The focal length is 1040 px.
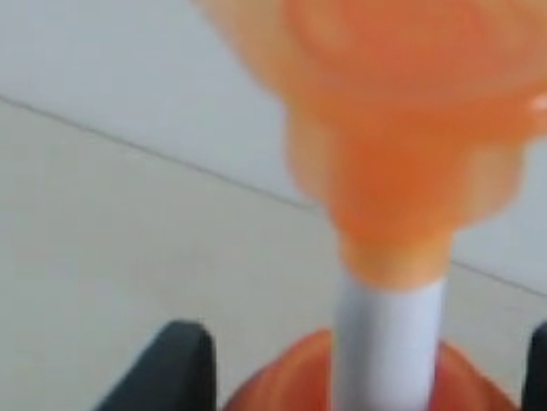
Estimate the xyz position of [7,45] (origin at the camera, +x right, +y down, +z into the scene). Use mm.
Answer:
(-146, -89, 591)

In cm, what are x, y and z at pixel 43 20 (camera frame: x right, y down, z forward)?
(-12.2, -9.9, 56.6)

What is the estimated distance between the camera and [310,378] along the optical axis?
0.363 feet

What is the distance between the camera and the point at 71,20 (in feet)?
1.827

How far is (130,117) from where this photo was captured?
577 millimetres

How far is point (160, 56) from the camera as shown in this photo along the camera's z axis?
21.32 inches

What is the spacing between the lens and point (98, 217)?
1.857 ft

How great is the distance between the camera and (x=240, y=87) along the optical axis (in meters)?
0.528

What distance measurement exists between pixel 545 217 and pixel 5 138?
314 mm

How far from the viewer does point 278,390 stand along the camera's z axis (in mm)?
110

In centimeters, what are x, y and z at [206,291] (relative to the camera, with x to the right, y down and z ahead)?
(-3.2, 4.2, 52.5)

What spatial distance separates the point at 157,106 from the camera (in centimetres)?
56.3

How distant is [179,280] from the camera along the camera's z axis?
530 mm
